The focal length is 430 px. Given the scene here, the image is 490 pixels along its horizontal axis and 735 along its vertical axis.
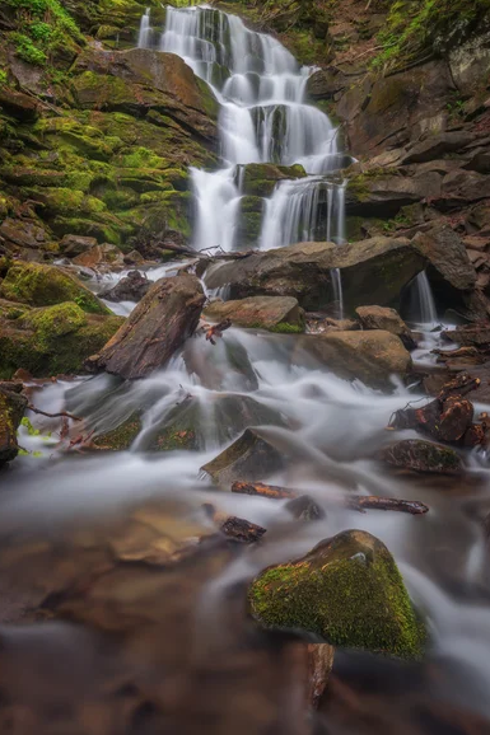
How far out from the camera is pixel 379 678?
1884 mm

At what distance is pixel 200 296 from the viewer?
5659mm

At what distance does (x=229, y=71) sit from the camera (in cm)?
2195

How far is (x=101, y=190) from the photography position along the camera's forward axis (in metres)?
12.5

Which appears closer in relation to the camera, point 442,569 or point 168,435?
point 442,569

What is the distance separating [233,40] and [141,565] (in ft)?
93.5

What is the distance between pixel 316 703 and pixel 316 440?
2997 mm

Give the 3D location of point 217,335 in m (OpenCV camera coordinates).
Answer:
(-0.40, -0.46, 6.14)

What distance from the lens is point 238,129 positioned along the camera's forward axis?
18816 mm

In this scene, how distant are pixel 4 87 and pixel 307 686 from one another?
14856mm

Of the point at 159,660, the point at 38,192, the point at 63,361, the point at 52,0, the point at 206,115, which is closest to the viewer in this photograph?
the point at 159,660

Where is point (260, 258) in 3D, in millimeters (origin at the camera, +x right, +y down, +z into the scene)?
(330, -2351, 9330)

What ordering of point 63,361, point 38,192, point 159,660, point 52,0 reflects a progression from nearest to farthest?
point 159,660 → point 63,361 → point 38,192 → point 52,0

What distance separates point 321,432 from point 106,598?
3.08 meters

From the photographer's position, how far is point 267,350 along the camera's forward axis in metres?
6.52

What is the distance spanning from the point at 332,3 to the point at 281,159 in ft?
48.3

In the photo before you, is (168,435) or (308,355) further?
(308,355)

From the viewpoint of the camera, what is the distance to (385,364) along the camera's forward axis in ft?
20.5

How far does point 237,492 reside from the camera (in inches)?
132

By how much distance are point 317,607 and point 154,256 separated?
1090 centimetres

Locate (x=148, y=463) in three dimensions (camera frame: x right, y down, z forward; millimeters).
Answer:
(-882, 876, 3955)

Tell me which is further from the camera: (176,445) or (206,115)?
(206,115)

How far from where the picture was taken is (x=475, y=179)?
1156cm
